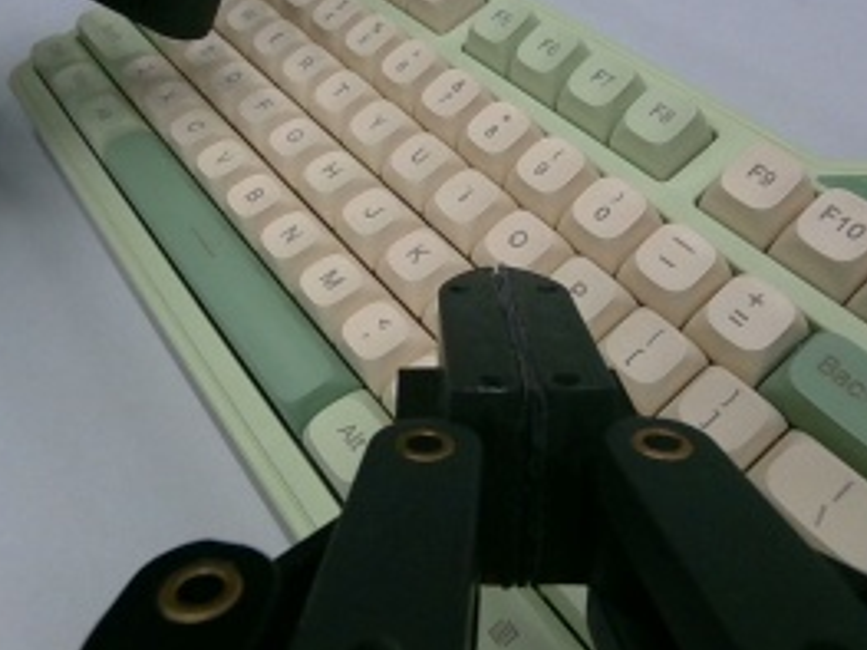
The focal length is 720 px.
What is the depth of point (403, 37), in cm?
21.1
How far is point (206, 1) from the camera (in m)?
0.19
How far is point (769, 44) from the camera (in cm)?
23.0
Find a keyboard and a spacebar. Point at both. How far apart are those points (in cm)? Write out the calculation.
Keyboard: pixel (403, 133), depth ~ 19.1 cm
Spacebar: pixel (298, 367), depth ~ 15.9 cm
Offset across the image ~ 6.2 cm
Depth offset = 19.1 - 15.9 = 3.2 cm
Straight-line distance = sqrt(offset across the image**2 + depth offset**2) = sqrt(6.2**2 + 3.2**2) = 7.0 cm
